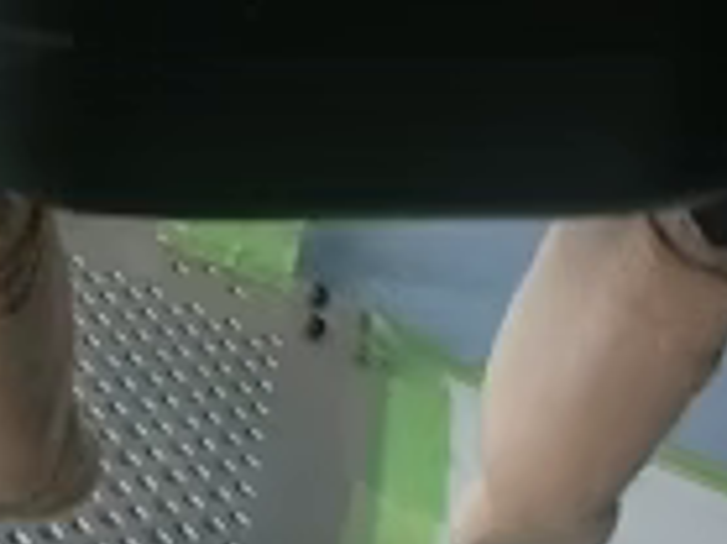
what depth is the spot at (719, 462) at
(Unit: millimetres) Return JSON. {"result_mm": 851}
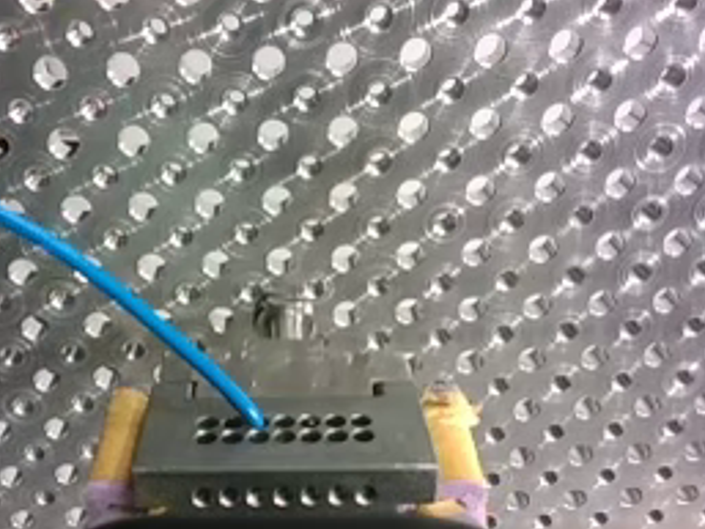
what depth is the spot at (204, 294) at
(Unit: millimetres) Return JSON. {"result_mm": 256}
